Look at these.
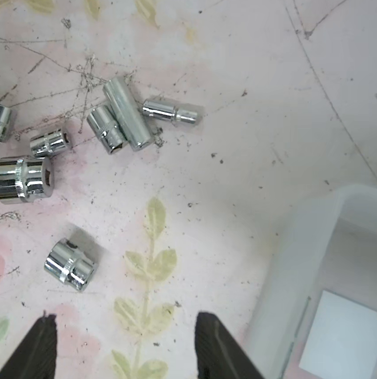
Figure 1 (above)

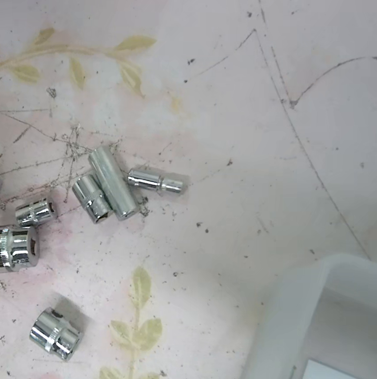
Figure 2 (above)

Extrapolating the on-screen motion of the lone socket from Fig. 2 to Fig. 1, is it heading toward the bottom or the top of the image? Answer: the top
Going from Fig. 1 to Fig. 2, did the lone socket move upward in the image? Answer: no
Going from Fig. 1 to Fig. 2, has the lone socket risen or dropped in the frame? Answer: dropped
